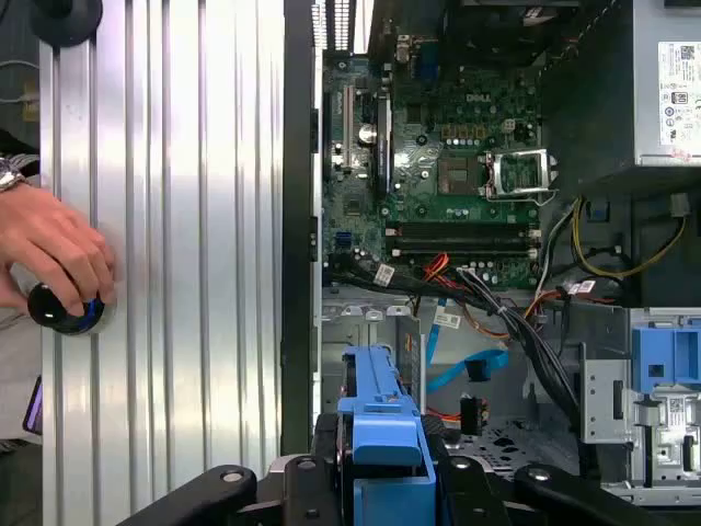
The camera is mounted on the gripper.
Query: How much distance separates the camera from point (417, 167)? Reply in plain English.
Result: That's 45.8 cm.
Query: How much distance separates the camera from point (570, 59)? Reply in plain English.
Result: That's 41.3 cm.
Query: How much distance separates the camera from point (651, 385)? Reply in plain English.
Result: That's 30.3 cm.
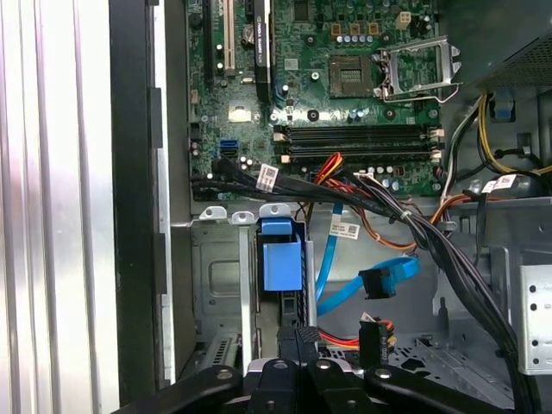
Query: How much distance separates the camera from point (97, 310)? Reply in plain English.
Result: That's 34.6 cm.
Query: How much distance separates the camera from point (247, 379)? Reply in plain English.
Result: That's 11.1 cm.
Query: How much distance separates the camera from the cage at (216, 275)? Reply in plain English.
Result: That's 34.2 cm.
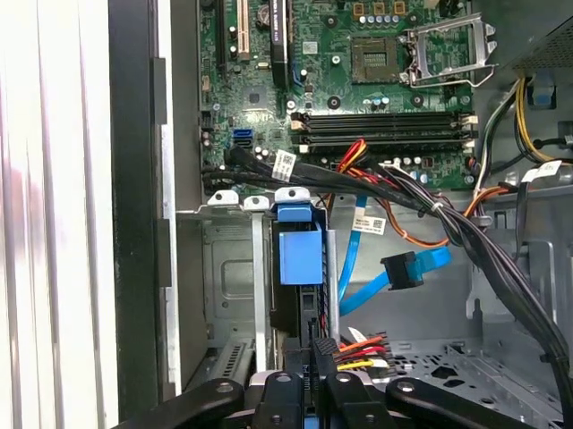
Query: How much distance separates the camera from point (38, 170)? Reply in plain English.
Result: That's 33.8 cm.
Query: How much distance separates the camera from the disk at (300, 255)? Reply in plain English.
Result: That's 17.6 cm.
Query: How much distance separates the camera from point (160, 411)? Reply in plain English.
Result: That's 9.4 cm.
